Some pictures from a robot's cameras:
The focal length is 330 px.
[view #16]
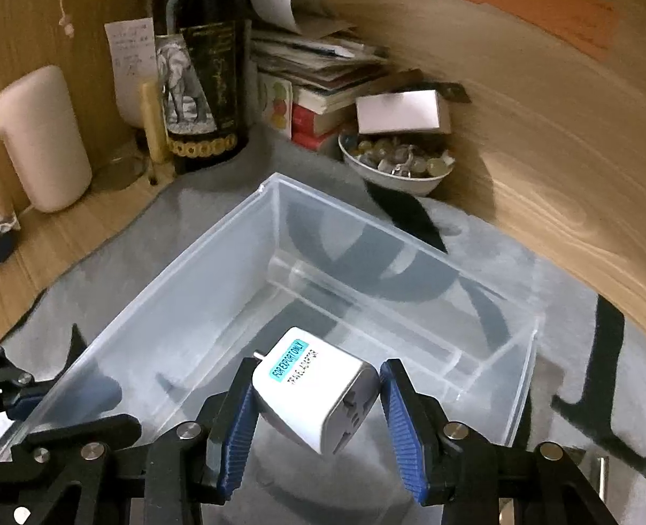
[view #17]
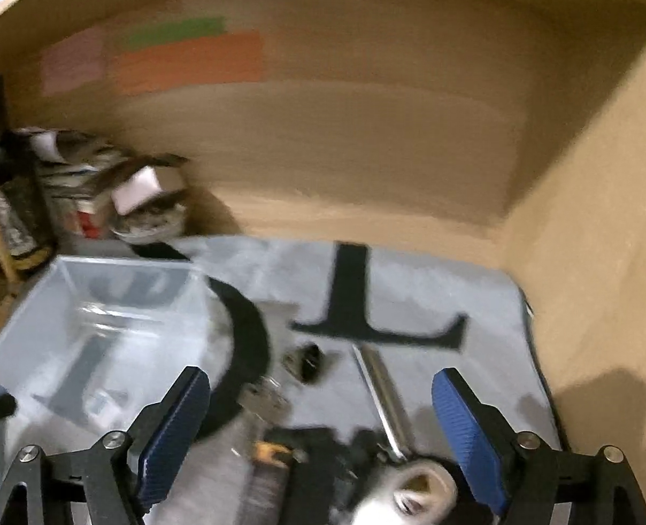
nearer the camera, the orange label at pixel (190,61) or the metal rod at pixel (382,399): metal rod
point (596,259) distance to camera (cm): 19.6
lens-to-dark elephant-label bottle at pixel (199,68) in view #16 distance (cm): 19.6
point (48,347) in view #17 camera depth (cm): 22.1
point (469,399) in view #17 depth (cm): 8.3
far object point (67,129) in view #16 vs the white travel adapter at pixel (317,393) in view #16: point (67,129) in view #16
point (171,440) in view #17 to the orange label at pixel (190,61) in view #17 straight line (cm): 41.0
